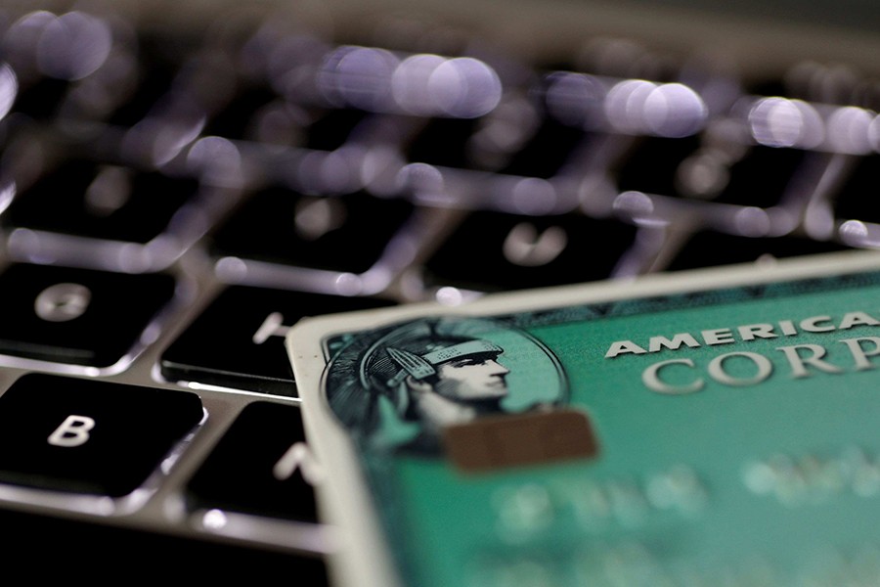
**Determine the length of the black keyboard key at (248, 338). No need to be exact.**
around 2 centimeters

